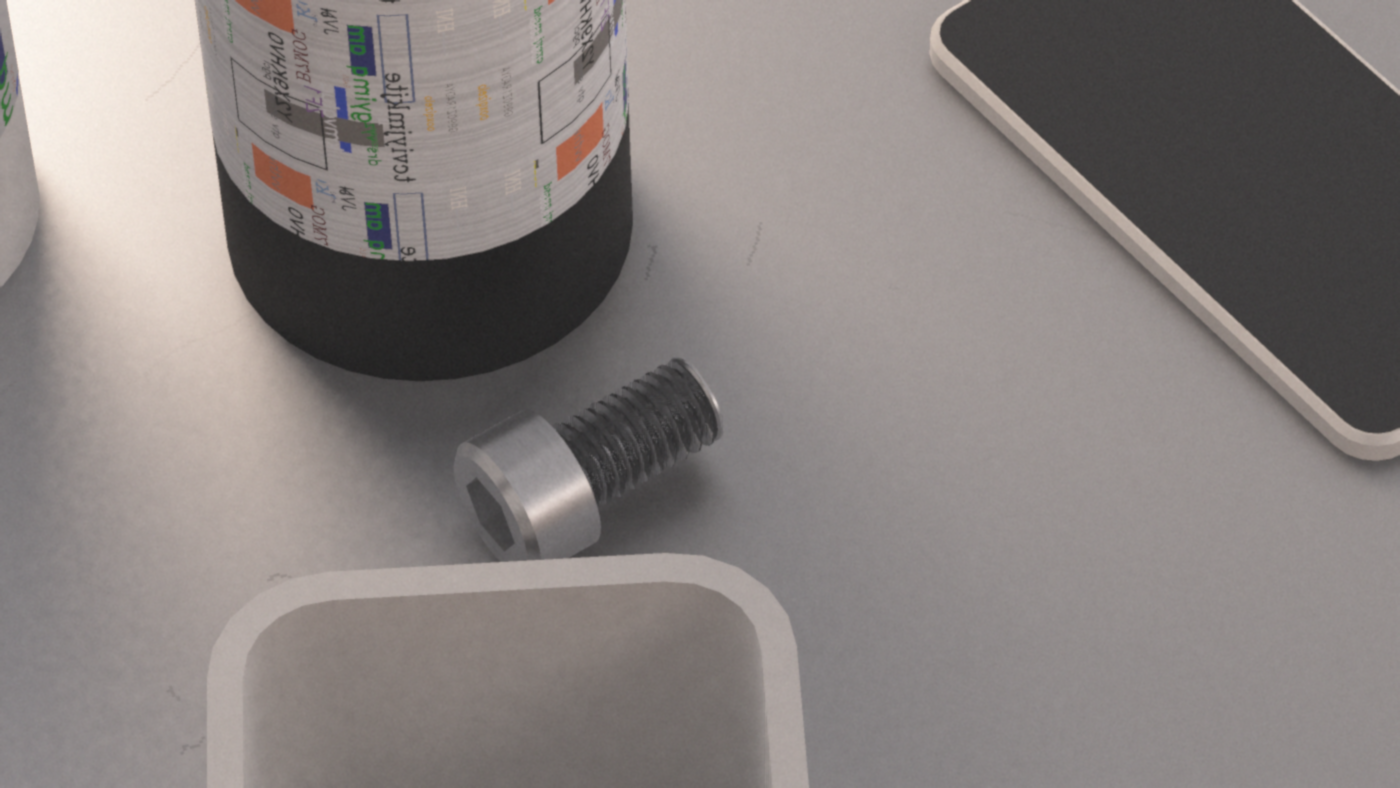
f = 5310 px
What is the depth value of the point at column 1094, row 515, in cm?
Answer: 109.7 cm
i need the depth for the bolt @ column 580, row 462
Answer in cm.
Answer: 107.8 cm
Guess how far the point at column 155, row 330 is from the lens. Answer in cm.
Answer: 113.1 cm
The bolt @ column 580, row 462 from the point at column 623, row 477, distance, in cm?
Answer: 1.1 cm
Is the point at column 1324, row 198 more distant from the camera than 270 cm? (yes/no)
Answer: no
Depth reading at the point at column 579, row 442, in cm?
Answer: 108.0 cm
